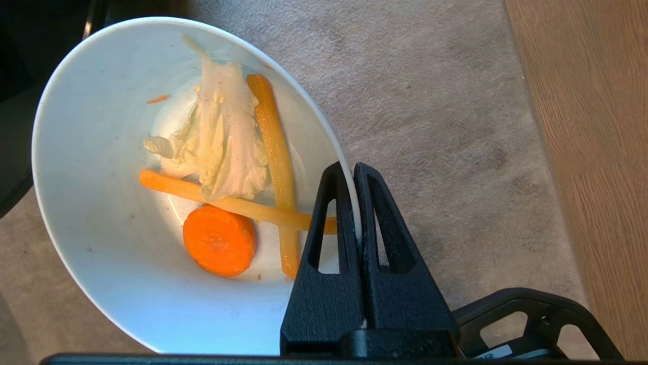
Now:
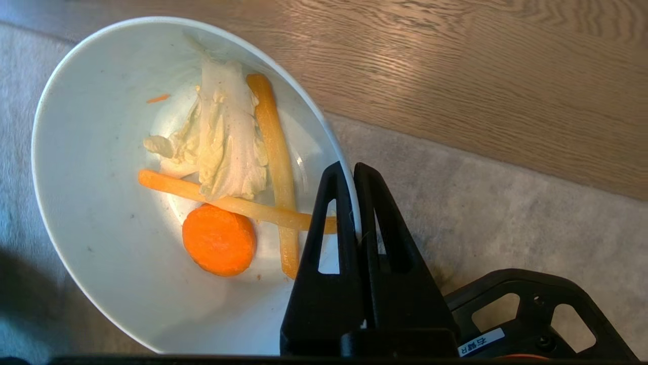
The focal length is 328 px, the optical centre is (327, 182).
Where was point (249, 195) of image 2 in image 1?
moved
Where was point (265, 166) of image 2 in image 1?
moved
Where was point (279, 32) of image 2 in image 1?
[447, 27]
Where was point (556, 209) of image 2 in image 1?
[616, 301]
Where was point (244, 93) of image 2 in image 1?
moved
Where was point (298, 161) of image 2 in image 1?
moved
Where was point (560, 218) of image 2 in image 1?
[616, 312]
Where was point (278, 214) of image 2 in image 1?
moved
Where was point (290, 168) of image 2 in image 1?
moved
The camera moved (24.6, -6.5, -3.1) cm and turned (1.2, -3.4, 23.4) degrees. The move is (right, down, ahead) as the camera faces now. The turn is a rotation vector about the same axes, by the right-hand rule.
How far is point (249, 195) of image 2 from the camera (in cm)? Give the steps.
Match in image 1: it moved, so can't triangulate
Estimated depth ≈ 13.8 cm
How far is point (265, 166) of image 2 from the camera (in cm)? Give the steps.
Match in image 1: it moved, so can't triangulate
Estimated depth ≈ 13.7 cm
